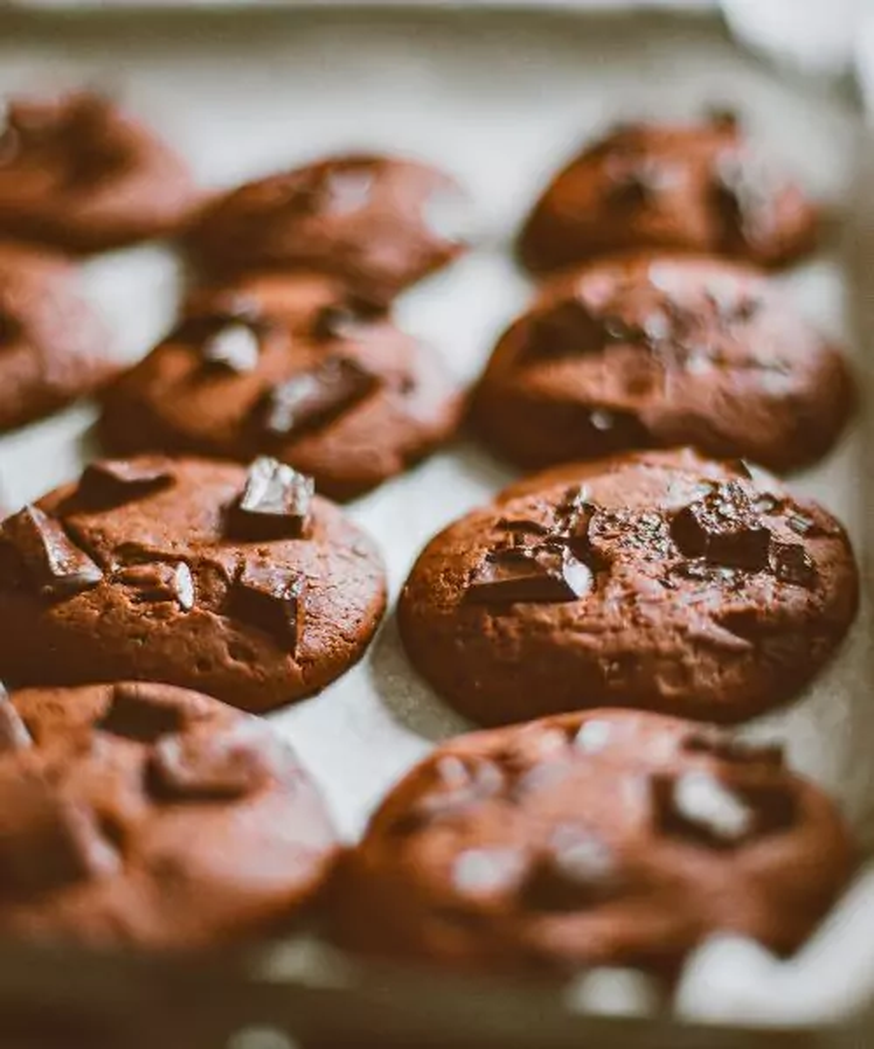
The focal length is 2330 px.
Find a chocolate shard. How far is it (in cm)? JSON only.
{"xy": [721, 806], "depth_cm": 33.7}
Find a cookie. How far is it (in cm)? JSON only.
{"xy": [591, 850], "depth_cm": 32.8}
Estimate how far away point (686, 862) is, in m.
0.330
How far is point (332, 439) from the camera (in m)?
0.428
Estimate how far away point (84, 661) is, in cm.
38.2
